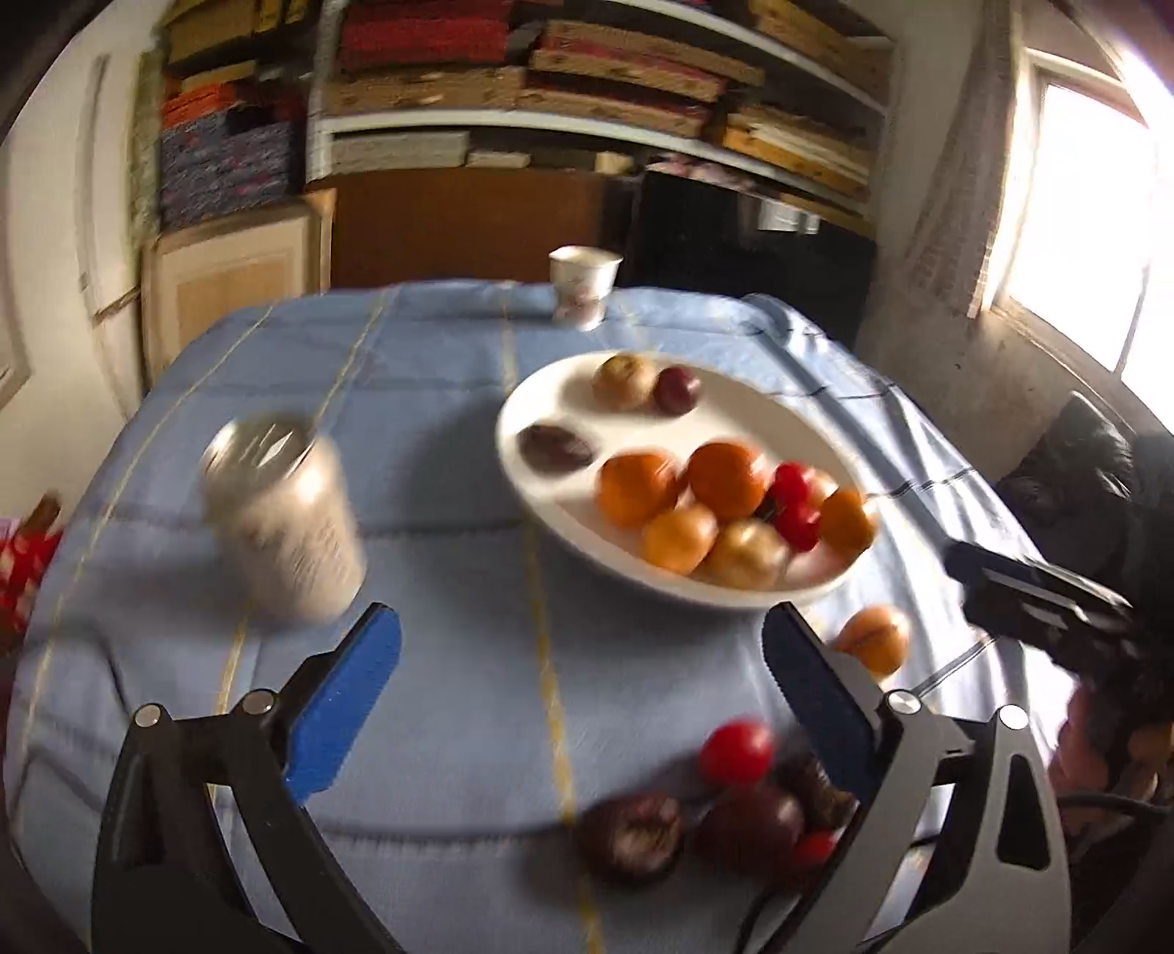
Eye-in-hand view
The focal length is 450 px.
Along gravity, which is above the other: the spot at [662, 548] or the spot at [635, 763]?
The spot at [662, 548]
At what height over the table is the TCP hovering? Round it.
Roughly 8 centimetres
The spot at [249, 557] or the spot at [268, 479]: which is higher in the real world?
The spot at [268, 479]
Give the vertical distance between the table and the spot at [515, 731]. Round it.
Roughly 0 centimetres
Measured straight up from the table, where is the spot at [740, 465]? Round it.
Roughly 6 centimetres
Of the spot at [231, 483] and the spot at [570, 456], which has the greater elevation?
The spot at [231, 483]
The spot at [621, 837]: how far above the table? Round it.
Roughly 2 centimetres
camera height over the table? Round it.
Roughly 19 centimetres
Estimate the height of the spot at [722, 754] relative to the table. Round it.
Roughly 2 centimetres
